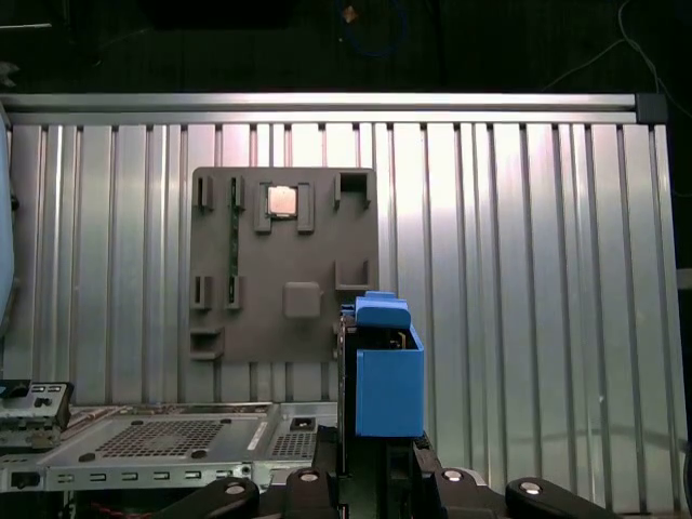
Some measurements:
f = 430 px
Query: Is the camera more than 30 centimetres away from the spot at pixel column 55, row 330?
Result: yes
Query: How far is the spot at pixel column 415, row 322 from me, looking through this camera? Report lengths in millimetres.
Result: 484 millimetres
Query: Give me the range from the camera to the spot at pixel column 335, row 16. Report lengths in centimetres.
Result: 134.4 centimetres
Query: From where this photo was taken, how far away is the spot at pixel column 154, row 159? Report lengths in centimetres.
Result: 48.6 centimetres
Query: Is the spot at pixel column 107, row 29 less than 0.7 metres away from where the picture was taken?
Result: no
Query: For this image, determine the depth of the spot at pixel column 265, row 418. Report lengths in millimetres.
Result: 401 millimetres
